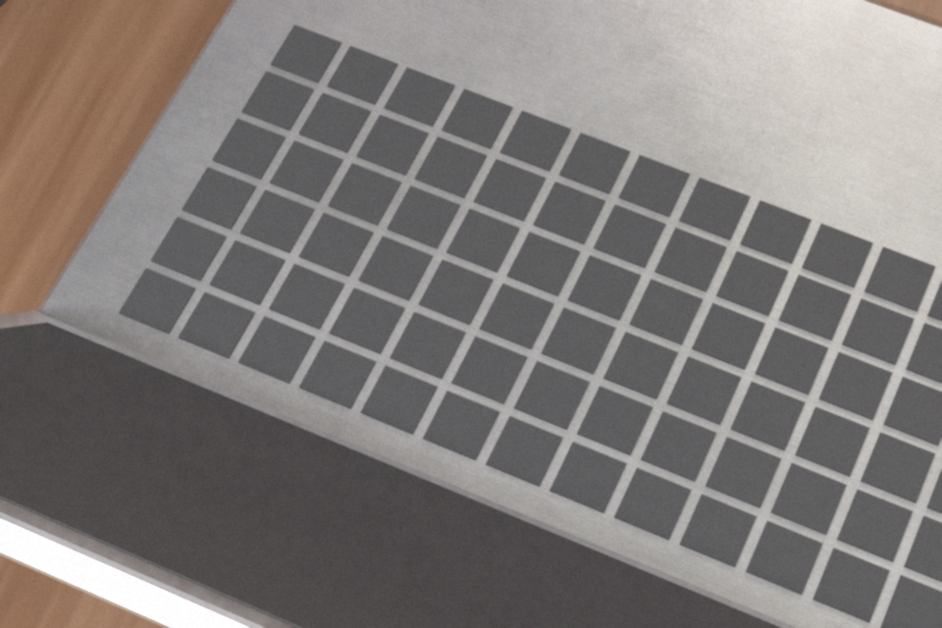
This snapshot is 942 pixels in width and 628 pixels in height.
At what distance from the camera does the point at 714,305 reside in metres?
0.636

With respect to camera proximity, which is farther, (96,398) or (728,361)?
(728,361)

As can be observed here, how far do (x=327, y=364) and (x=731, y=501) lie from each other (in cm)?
11.8

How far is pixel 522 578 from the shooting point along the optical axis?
1.747 feet

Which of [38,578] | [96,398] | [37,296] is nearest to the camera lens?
[96,398]

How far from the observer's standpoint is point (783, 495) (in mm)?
607

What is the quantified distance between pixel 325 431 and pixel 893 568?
0.158 m

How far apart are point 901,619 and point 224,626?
231 mm

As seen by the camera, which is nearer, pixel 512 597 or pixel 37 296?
pixel 512 597

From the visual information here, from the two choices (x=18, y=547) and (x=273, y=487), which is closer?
(x=18, y=547)

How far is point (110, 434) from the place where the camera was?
0.525 metres

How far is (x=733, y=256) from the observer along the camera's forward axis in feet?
2.118

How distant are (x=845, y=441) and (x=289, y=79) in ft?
0.650

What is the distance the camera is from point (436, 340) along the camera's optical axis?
0.630 metres

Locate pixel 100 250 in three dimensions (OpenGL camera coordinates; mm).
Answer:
(-107, 18, -645)

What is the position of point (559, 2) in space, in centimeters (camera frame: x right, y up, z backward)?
(2.7, 9.6, -69.0)

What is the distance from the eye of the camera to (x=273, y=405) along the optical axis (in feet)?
2.036

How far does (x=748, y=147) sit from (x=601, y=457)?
0.370ft

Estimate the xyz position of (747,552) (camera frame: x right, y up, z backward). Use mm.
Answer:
(74, -64, -600)

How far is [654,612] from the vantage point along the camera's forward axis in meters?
0.547

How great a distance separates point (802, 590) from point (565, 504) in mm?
67

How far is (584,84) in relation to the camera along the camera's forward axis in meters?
0.675

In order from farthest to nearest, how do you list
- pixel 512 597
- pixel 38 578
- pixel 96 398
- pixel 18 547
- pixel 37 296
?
1. pixel 37 296
2. pixel 38 578
3. pixel 96 398
4. pixel 512 597
5. pixel 18 547
